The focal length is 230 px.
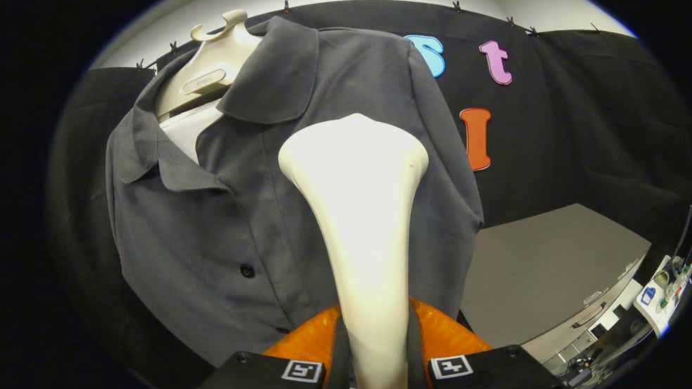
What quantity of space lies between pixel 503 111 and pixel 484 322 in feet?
3.464

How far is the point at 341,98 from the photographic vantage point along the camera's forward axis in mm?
190

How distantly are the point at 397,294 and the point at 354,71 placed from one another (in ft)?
0.694

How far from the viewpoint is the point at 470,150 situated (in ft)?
2.842

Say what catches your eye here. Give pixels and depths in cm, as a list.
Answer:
- steamer (360, 228): 10.8 cm

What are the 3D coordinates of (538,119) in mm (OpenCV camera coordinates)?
(1005, -491, 810)

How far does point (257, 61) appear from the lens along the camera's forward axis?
0.155 meters

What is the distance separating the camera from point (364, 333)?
0.309 ft

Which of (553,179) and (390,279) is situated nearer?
(390,279)

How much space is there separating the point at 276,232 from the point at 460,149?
0.194 meters

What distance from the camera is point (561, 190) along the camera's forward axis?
2.908 ft

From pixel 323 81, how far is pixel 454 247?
22.8 cm

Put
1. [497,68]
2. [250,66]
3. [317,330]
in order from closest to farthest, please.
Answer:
[317,330], [250,66], [497,68]

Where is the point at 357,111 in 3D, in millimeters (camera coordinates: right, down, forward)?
(9, -86, 192)

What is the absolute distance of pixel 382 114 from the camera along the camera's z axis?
19.4 centimetres

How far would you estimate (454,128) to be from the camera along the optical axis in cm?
18.9

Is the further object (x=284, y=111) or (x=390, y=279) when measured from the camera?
(x=284, y=111)

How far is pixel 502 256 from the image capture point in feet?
1.176
